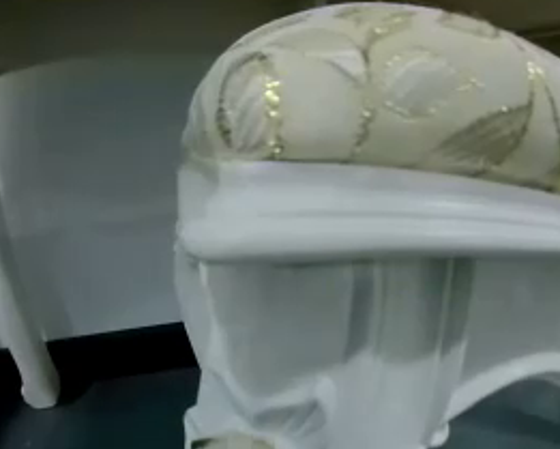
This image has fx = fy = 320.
Give me the range from the camera to the surface at <174, 430>. Report lengths in mm. A rough figure will do. Return JSON.
Answer:
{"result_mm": 408}
Guess how far the surface at <22, 198> is from the lens. Report lengths in mm. A rough figure will do. Return JSON.
Answer:
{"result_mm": 443}
If I'm looking through this camera, how far away is the surface at <119, 400> in mm? A rough figure will do. Return JSON.
Answer:
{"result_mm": 461}
How far is the surface at <56, 258> from where the picture was taken in mm? A rough figure will do. Return JSON.
Answer:
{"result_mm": 477}
Work out whether the surface at <11, 323> or the surface at <63, 258> is the more distant one. Return JSON.
Answer:
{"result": "surface at <63, 258>"}
